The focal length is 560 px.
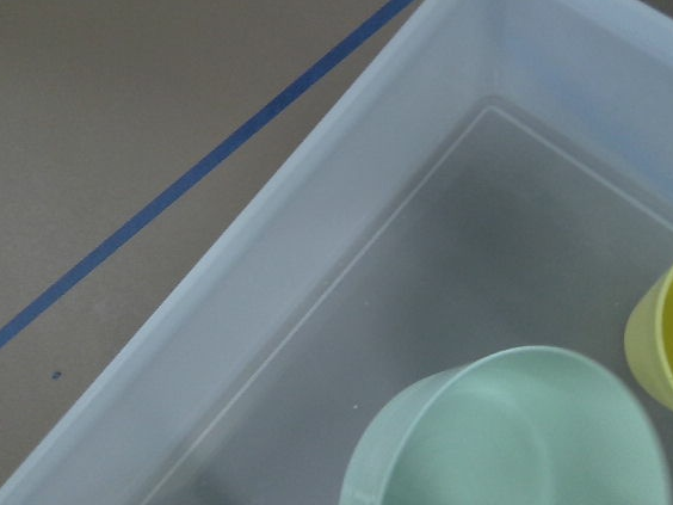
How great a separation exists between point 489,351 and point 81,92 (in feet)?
0.976

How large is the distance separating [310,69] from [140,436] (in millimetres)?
217

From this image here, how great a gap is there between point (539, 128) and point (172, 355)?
21.0cm

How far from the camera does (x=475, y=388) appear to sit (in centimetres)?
22.1

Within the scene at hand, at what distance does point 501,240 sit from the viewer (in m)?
0.278

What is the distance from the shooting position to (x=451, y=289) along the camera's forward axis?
278 mm

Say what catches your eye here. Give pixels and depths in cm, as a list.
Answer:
- mint-green bowl (516, 450): 22.4 cm

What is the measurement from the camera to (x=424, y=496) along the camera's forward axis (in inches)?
8.65

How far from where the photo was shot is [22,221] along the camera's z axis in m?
0.347

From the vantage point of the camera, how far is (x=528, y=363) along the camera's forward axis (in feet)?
0.675

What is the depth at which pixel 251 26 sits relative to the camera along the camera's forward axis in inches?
13.37

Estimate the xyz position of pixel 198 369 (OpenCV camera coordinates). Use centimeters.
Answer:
(-6.5, 5.5, 26.2)

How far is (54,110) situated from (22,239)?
8.7 centimetres

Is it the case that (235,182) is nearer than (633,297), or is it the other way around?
(633,297)

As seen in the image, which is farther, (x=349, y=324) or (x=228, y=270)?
(x=349, y=324)

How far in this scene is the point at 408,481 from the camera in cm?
21.8

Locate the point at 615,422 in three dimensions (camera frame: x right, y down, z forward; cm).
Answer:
(10.0, 6.1, 20.2)

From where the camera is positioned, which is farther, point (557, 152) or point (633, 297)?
point (557, 152)
